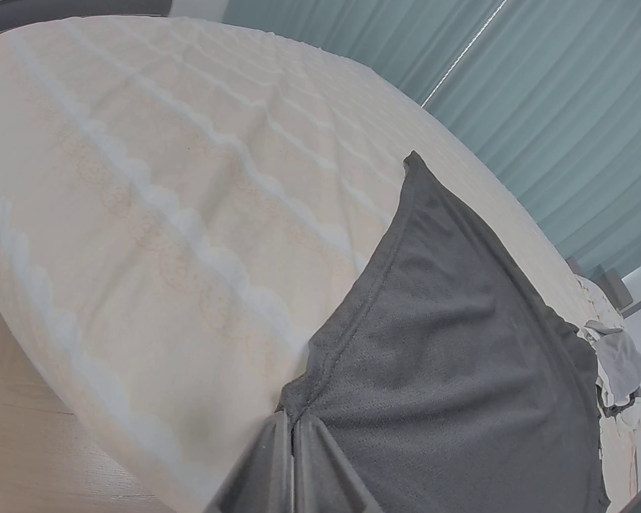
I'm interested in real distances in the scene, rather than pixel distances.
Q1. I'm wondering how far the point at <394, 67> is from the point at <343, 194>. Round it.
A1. around 159 cm

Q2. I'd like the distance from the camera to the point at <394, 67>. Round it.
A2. around 134 cm

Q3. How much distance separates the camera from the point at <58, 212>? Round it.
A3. around 9 cm

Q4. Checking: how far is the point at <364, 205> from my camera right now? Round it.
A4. around 23 cm

